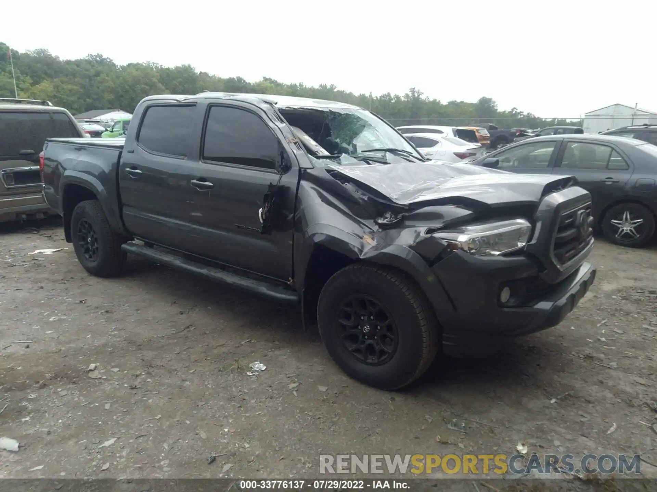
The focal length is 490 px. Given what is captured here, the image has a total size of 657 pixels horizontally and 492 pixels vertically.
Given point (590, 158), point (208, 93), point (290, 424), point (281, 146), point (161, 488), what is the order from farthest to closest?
point (590, 158), point (208, 93), point (281, 146), point (290, 424), point (161, 488)

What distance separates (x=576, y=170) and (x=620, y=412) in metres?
4.88

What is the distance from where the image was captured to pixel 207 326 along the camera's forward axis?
4.32m

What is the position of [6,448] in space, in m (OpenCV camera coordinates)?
(-1.79, 1.13, 2.72)

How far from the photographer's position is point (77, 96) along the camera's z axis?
5175 centimetres

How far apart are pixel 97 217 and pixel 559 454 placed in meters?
4.87

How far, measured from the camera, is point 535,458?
103 inches

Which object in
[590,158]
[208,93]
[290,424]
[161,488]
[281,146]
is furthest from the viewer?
[590,158]

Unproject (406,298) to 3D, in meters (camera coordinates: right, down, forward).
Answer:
(0.47, 0.32, 2.93)

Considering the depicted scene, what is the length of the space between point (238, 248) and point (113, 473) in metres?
1.91

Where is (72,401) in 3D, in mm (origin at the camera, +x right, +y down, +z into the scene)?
(-1669, 1012, 3174)

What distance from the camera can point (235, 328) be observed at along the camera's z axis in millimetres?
4285

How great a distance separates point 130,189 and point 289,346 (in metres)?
2.39

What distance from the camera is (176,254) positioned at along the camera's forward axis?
4.79m

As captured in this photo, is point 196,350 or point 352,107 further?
point 352,107

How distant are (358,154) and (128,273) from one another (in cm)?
332

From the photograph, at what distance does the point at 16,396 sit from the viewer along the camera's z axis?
10.6ft

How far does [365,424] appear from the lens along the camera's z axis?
2910 millimetres

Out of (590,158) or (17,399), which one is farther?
(590,158)

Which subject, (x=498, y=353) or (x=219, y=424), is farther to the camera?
(x=498, y=353)

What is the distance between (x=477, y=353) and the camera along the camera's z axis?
2.95 m

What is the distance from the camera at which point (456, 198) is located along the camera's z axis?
9.57ft

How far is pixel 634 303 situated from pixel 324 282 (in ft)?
10.4
